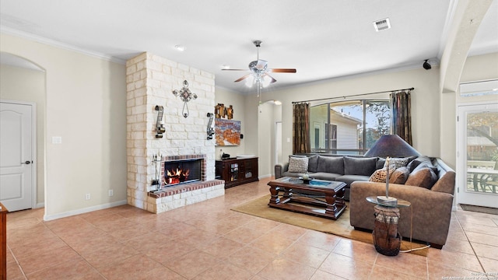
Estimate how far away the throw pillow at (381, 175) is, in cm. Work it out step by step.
Endpoints: (368, 180), (395, 169)
Actual size ≈ 41.7 cm
Apparent size = √((395 − 368)² + (180 − 169)²) = 29 px
Focal length ≈ 230 px
Depth = focal length × actual size / apparent size = 230 × 41.7 / 29 = 330.7 cm
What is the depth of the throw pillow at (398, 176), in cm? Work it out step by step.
Endpoints: (390, 176), (408, 176)
Actual size ≈ 25.1 cm
Apparent size = 408 − 390 = 18 px
Depth = focal length × actual size / apparent size = 230 × 25.1 / 18 = 320.7 cm
